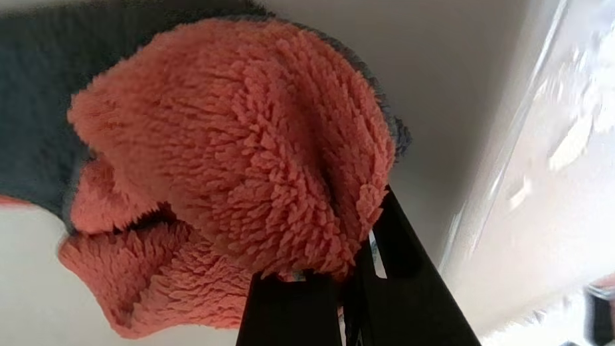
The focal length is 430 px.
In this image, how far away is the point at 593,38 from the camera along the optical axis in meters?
0.203

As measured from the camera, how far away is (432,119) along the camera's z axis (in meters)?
0.183

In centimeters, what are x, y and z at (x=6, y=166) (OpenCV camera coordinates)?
(-9.8, -0.2, 13.6)

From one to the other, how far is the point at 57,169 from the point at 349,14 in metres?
0.111

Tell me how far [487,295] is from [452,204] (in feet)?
0.314

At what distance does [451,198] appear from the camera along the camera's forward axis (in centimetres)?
21.4

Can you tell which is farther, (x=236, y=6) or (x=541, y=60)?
(x=541, y=60)

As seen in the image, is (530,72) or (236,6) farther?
(530,72)

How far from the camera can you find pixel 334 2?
0.459ft

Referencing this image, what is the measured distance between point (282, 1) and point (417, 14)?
2.04 inches

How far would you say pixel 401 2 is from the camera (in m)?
0.149

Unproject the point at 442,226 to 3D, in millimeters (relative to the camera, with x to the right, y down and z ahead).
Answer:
(69, 27, 221)

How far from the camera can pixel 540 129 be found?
0.220 m

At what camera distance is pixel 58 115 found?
12.7cm

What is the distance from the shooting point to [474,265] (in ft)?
0.827

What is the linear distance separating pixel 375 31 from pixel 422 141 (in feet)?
0.187

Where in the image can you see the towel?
[239, 143]
